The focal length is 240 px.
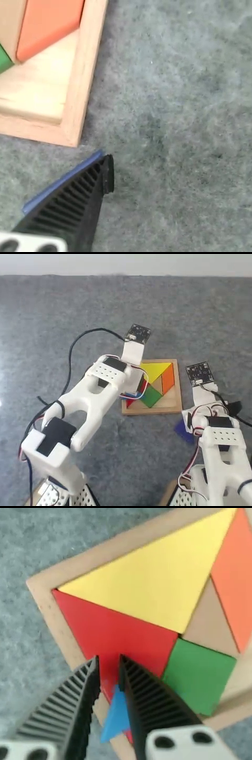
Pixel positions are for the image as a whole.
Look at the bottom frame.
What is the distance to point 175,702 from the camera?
0.301 ft

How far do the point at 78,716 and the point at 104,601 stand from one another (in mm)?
55

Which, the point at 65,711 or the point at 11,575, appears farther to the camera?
the point at 11,575

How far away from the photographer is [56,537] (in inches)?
4.50

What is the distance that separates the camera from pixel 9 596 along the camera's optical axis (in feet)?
0.392

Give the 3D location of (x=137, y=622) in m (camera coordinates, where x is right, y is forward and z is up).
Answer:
(0.006, 0.119, 0.006)

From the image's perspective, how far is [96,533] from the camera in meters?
0.114

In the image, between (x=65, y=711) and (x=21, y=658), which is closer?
(x=65, y=711)

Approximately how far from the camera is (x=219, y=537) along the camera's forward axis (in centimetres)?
11.2

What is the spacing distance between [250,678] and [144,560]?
89 millimetres

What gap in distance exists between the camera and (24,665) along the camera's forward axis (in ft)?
0.416

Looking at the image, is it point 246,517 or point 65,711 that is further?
point 246,517

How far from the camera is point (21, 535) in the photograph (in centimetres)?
11.4

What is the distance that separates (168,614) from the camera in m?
0.119

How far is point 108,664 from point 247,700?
0.078m

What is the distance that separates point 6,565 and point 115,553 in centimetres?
5.5

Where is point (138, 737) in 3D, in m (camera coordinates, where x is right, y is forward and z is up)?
(0.004, 0.084, -0.036)
